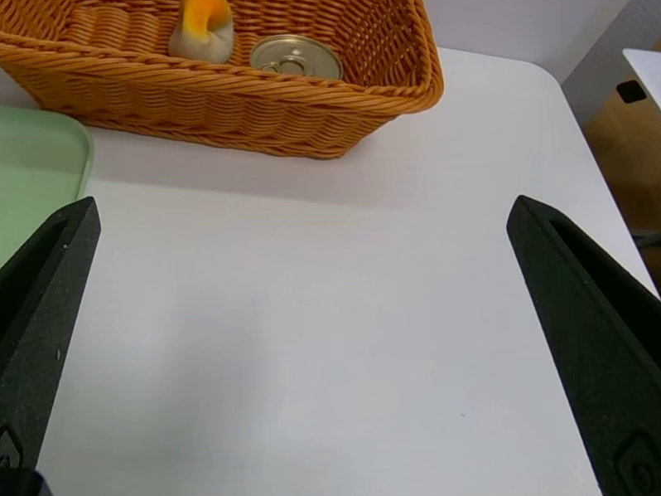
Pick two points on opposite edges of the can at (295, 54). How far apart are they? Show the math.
Actual size: about 6.4 cm
Edges: (251, 50), (339, 59)
Size in the image = sqrt((339 - 251)^2 + (59 - 50)^2) = 88 px
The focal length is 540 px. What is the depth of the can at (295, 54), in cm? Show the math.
Distance from the camera = focal length * actual size / size in the image = 540 * 6.4 / 88 = 39.3 cm
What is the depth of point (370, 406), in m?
0.294
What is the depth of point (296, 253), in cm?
34.8
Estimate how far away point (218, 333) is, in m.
0.304
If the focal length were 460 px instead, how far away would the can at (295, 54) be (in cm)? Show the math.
Distance from the camera = focal length * actual size / size in the image = 460 * 6.4 / 88 = 33.5 cm
